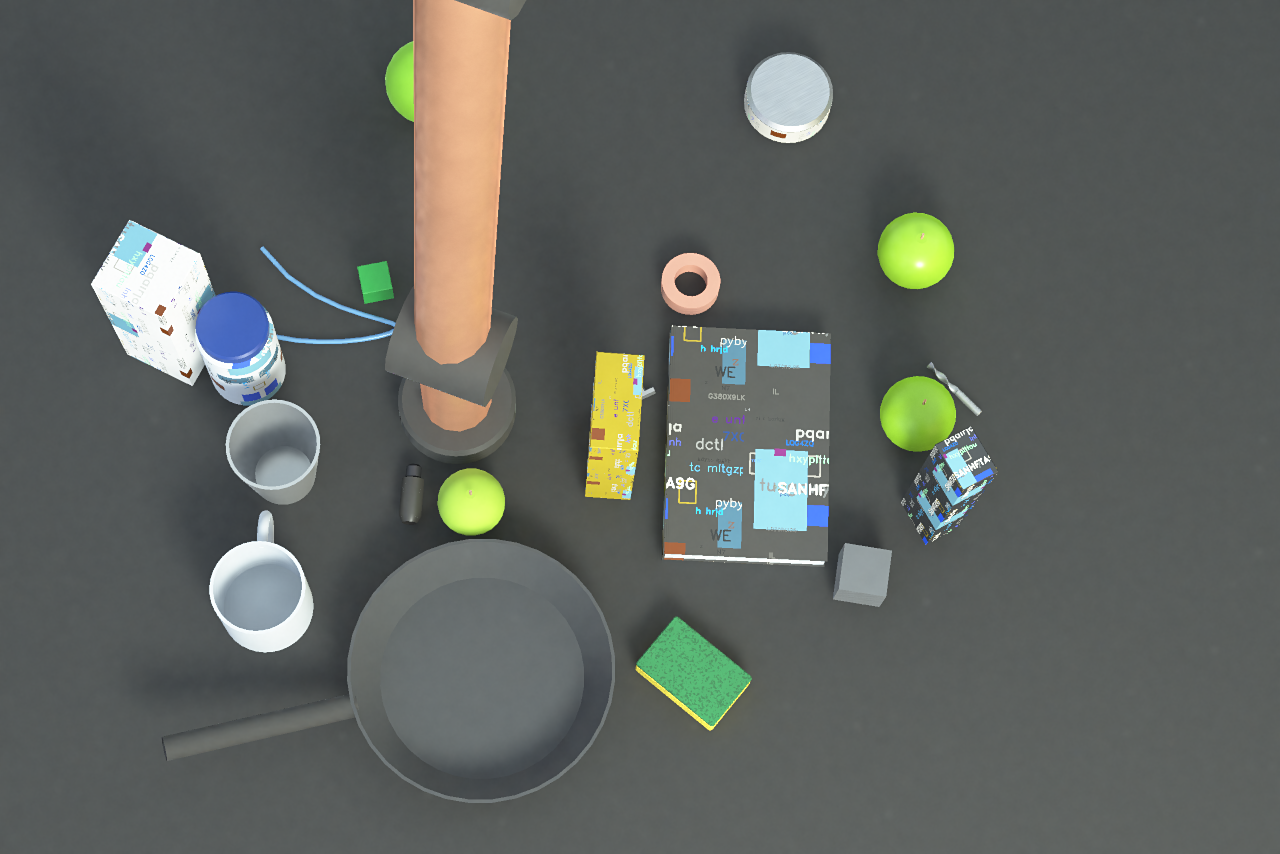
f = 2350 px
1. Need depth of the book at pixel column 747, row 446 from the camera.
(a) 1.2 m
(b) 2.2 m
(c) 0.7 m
b
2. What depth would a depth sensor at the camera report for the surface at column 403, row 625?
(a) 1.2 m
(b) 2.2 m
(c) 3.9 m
b
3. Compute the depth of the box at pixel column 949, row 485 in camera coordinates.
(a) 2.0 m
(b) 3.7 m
a
